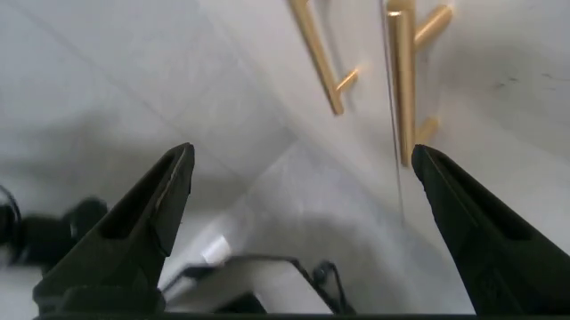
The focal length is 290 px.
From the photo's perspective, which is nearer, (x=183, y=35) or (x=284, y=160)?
(x=183, y=35)

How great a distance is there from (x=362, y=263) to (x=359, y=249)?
3.7cm

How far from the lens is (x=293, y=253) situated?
0.846 meters

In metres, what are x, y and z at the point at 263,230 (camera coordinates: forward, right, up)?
(0.909, -0.058, -0.226)

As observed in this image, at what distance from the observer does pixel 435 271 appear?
0.689 metres

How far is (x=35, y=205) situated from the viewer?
623 millimetres

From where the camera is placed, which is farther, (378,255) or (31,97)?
(378,255)

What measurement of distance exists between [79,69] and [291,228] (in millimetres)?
643

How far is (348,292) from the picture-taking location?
2.450 feet

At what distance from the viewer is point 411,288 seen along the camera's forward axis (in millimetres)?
694

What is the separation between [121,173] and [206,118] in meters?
0.241

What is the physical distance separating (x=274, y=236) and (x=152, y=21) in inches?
25.20

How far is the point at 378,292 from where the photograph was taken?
28.31 inches

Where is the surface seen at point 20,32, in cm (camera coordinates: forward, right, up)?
(44.4, -39.9, 19.4)

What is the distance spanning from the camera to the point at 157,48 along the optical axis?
22.09 inches

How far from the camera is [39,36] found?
45.8cm

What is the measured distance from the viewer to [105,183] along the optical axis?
2.259ft

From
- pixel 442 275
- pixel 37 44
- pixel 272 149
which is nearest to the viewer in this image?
pixel 37 44

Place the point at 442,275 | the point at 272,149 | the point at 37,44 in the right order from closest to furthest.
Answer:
the point at 37,44, the point at 442,275, the point at 272,149

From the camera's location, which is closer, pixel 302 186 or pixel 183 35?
pixel 183 35

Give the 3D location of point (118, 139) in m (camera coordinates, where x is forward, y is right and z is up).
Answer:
(0.636, -0.360, 0.043)

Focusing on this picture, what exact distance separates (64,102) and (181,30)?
254 millimetres

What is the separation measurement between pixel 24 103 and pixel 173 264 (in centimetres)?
71.3
